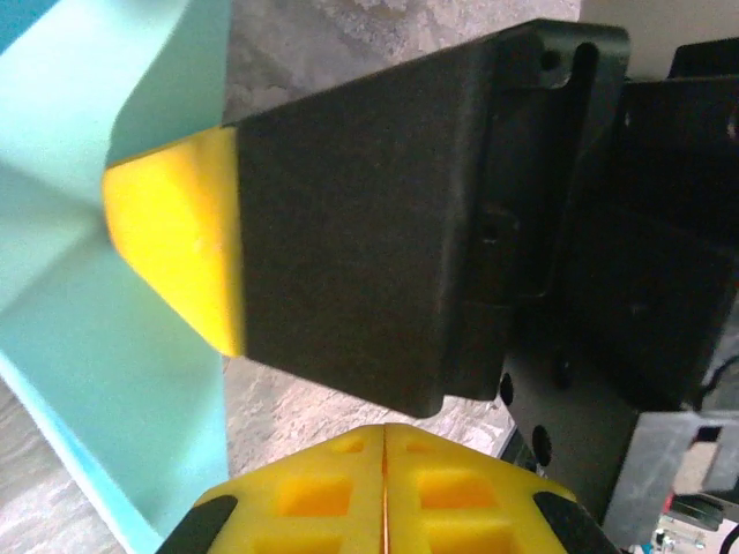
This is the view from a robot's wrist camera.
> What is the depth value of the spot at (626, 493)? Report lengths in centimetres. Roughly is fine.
6 cm
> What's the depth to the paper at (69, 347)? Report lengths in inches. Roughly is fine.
3 in
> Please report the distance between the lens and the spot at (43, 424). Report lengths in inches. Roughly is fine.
3 in
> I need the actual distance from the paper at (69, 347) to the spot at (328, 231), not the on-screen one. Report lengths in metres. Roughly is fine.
0.06 m
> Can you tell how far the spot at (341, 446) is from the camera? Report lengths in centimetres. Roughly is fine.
8 cm
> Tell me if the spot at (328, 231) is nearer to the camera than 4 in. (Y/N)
Y
